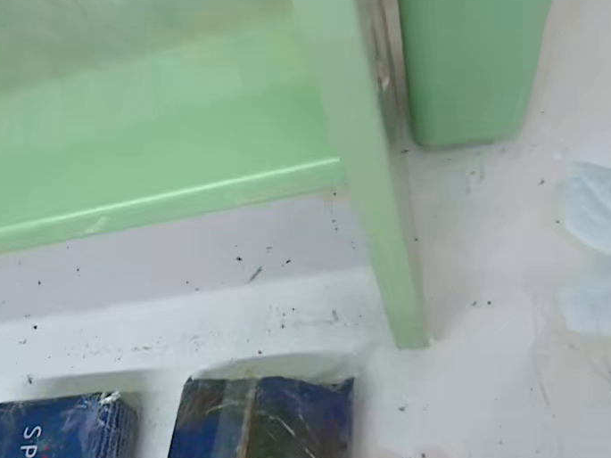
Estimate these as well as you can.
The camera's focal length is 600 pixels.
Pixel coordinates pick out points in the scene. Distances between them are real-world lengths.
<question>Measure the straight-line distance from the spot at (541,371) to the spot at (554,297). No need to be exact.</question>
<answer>3 centimetres.</answer>
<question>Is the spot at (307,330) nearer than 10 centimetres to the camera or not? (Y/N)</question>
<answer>N.</answer>
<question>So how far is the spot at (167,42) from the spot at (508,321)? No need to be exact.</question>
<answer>17 centimetres.</answer>
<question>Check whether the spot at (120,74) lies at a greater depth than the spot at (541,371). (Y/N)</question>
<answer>N.</answer>
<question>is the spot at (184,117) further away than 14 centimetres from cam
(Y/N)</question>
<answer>Y.</answer>
